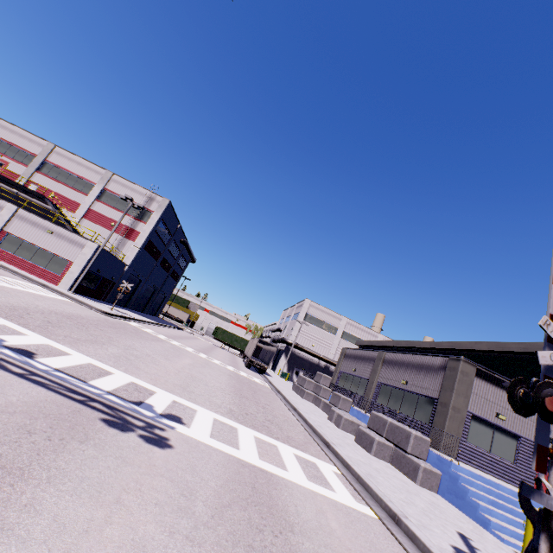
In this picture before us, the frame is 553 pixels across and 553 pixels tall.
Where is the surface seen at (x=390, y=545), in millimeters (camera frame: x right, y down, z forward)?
(2379, 5593, 5746)

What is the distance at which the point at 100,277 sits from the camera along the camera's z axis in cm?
2972

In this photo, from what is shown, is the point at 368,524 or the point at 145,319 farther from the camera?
the point at 145,319

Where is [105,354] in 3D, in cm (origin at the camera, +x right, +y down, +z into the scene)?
(-640, 293, 1038)

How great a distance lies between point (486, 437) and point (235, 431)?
1461cm

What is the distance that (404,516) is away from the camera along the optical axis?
273 inches

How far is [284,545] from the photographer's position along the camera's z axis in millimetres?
4188

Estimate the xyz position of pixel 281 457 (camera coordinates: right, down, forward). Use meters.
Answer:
(0.14, 5.24, 8.00)

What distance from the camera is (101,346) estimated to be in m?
11.3

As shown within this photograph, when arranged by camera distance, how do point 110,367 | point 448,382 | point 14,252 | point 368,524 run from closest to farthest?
point 368,524
point 110,367
point 448,382
point 14,252

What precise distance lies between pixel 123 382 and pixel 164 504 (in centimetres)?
524

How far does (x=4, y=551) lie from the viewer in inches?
94.4

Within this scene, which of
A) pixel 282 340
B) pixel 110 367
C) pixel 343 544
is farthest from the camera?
pixel 282 340

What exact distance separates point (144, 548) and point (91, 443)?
2140 millimetres

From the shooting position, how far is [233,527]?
4.07 meters

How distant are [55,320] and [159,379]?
6.08 m

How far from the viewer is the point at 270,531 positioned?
4367 millimetres

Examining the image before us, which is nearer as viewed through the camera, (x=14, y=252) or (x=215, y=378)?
(x=215, y=378)

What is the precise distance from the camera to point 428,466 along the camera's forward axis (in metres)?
11.6

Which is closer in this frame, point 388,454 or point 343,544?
point 343,544

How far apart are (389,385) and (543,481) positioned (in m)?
16.9

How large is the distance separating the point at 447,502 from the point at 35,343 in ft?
50.6

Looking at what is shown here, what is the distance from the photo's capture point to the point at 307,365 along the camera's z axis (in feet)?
167
